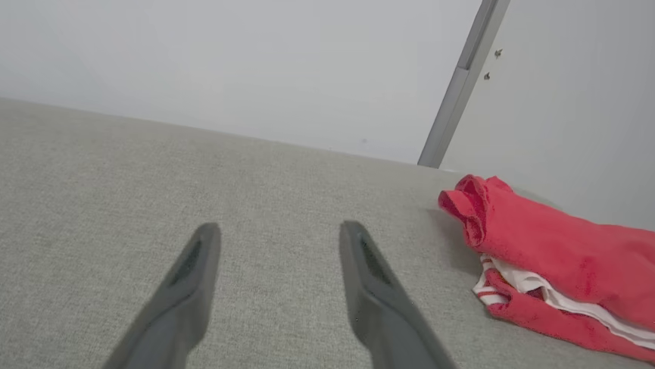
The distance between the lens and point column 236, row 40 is 55 centimeters.
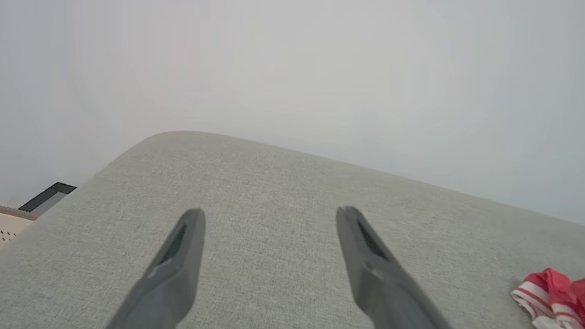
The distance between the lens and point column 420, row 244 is 35 centimeters.
